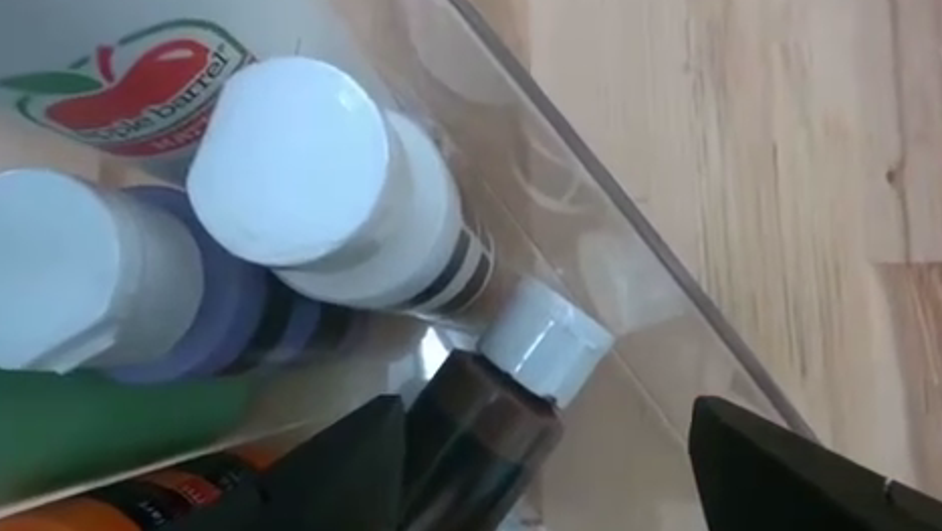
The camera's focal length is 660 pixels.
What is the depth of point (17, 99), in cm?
7.7
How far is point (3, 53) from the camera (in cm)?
6.9
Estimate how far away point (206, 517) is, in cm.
6.3
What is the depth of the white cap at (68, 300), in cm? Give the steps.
Real span ~ 2.6 cm
Edges: (68, 176), (68, 370)
Span in pixels = 370 - 176 = 194 px
Distance = focal length * real span / span in pixels = 660 * 2.6 / 194 = 8.8 cm
